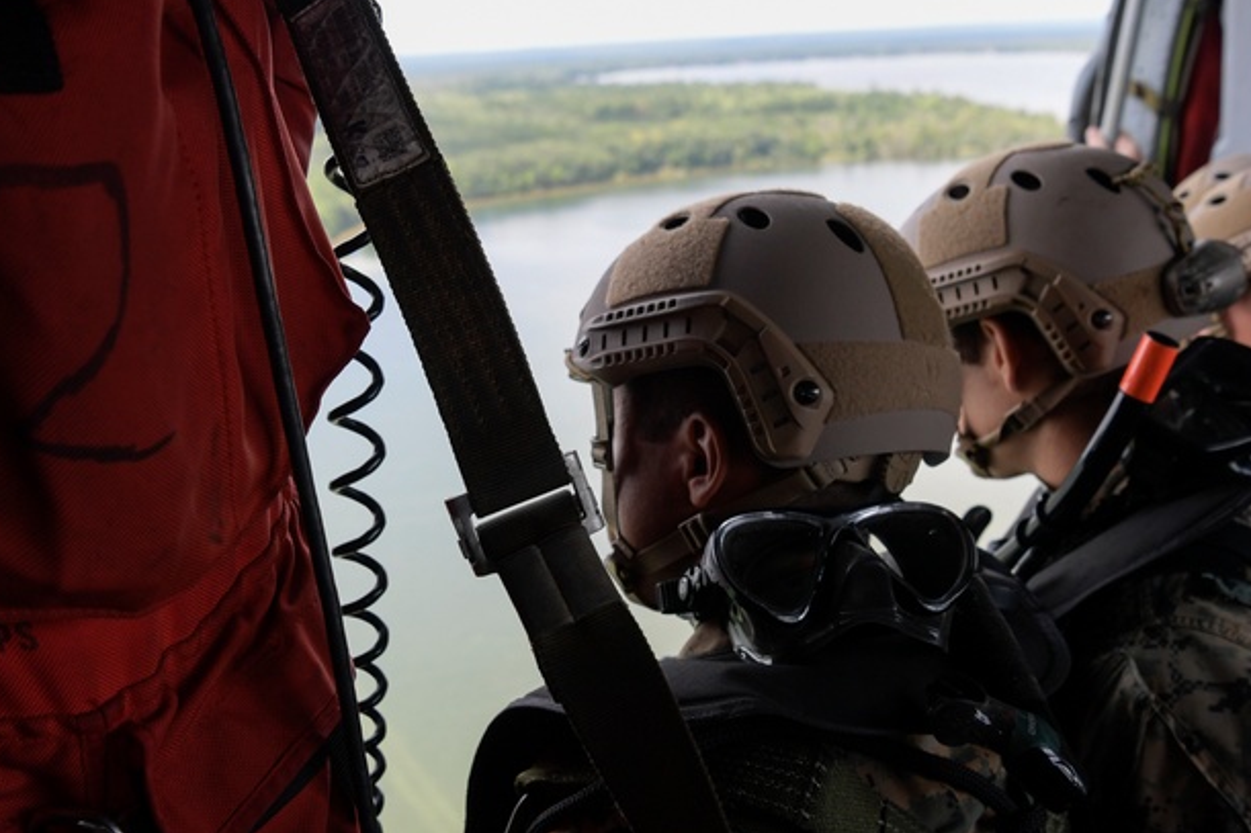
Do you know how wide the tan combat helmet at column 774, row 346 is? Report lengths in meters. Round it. Something like 0.2 metres.
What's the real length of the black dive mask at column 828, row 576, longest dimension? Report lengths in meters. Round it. close to 0.2 metres
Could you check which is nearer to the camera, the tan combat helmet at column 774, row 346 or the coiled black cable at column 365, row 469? That would be the coiled black cable.
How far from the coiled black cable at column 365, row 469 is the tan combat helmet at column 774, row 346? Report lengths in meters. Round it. Somewhere around 0.4 metres.
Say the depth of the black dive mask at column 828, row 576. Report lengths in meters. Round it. It's 1.3 metres away.
